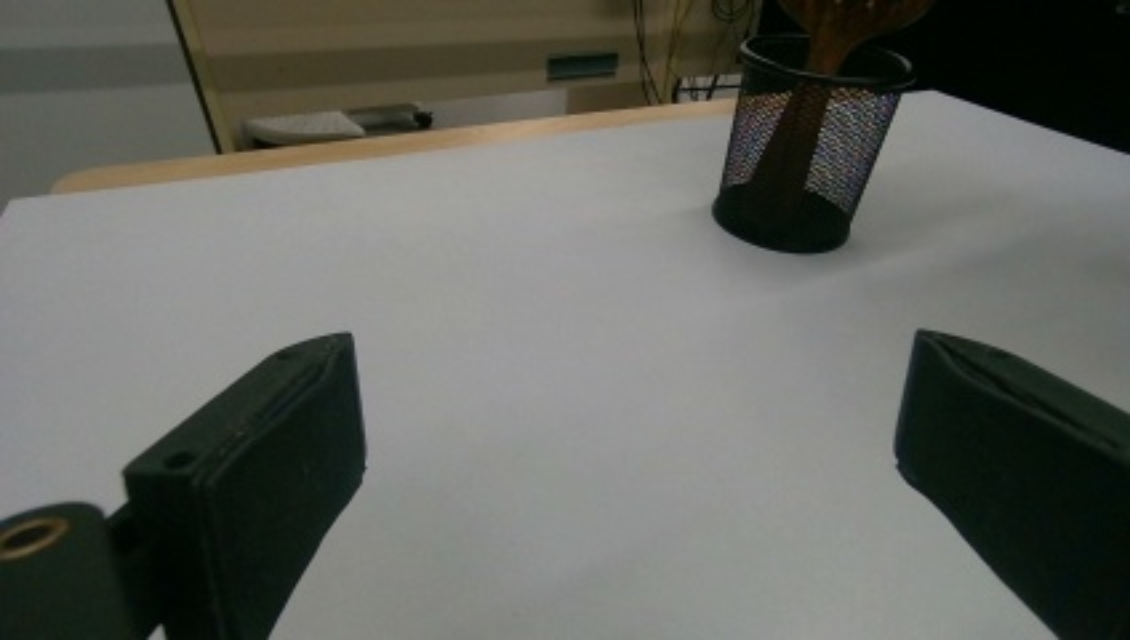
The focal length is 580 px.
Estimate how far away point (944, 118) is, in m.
0.55
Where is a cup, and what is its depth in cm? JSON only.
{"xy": [814, 118], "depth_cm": 28.8}
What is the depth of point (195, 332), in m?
0.25
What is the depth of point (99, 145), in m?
1.13
